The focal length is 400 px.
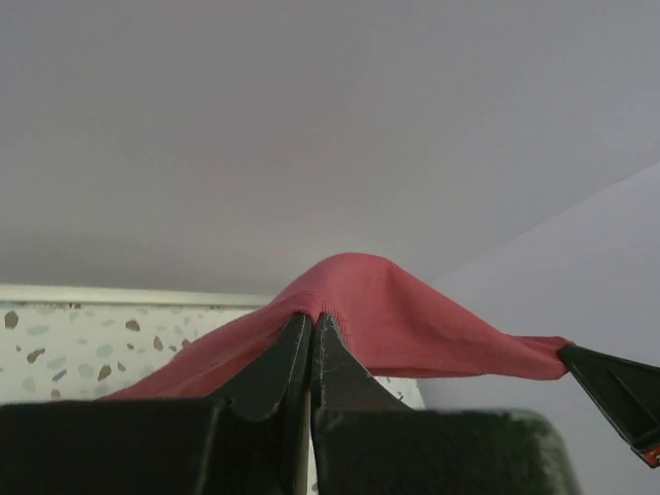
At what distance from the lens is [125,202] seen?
394 mm

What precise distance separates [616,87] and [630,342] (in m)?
0.46

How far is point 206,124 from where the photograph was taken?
0.33m

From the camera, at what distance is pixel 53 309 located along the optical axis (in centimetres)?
47.4

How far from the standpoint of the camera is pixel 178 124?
1.064ft

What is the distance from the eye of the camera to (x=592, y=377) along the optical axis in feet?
1.07

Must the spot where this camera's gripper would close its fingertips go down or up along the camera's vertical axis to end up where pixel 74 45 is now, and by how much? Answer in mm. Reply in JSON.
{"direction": "up", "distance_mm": 152}

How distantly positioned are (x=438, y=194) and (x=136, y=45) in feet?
1.34

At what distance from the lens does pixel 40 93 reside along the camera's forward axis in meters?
0.27

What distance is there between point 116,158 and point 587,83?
0.47 metres

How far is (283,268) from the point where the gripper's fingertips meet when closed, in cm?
49.8

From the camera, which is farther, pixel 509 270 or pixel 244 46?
pixel 509 270

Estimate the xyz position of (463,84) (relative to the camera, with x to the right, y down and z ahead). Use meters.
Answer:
(0.118, -0.155, 0.372)

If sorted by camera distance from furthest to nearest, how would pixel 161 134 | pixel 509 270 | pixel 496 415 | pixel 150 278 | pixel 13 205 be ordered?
pixel 509 270 > pixel 150 278 > pixel 13 205 > pixel 161 134 > pixel 496 415

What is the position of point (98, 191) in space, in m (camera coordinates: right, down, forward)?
(-0.221, -0.055, 0.369)

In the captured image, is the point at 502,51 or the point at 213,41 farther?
the point at 502,51

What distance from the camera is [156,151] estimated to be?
34.4 centimetres

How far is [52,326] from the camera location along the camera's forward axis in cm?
46.6

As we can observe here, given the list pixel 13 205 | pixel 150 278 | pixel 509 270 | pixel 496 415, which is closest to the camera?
pixel 496 415

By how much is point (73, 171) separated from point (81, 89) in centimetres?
9.3

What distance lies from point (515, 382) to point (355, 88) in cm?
70.1

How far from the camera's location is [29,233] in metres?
0.40

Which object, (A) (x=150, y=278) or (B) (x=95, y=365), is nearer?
(B) (x=95, y=365)

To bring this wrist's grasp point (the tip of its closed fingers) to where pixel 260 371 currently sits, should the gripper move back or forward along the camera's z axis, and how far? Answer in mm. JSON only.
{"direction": "back", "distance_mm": 61}

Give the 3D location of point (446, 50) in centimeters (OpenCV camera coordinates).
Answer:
(9.0, -16.6, 33.0)

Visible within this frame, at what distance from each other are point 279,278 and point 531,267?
0.51m

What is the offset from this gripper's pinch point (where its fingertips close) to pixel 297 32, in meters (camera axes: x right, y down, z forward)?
(-0.019, -0.177, 0.131)
